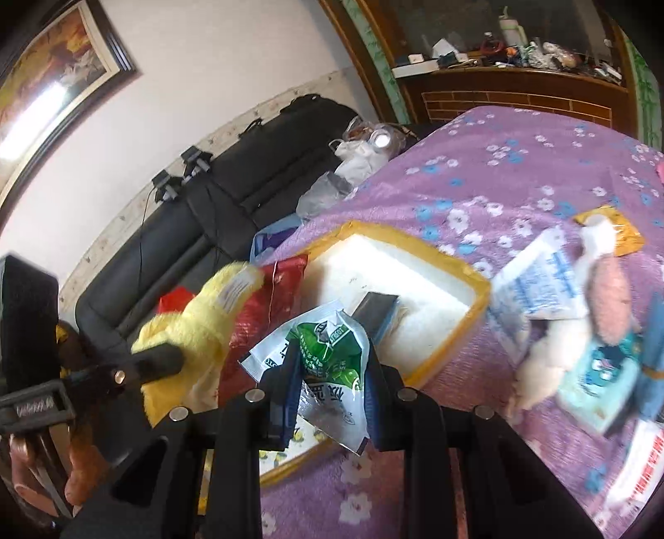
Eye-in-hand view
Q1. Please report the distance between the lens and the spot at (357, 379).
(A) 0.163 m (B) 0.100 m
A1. (B) 0.100 m

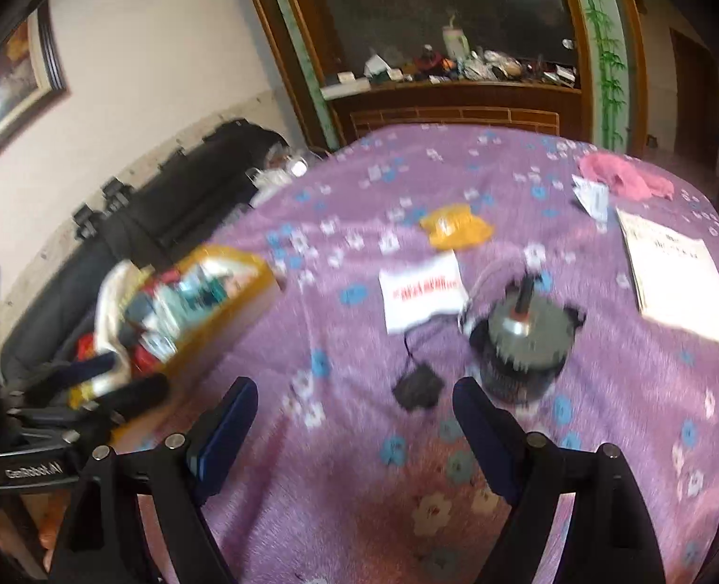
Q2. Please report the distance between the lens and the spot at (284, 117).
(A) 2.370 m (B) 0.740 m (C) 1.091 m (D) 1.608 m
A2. (D) 1.608 m

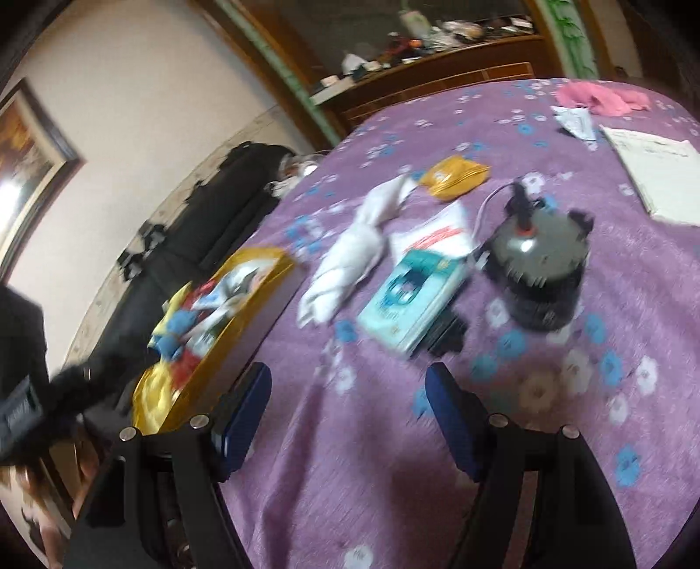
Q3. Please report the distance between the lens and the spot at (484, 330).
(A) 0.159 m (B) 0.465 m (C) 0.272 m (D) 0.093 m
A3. (A) 0.159 m

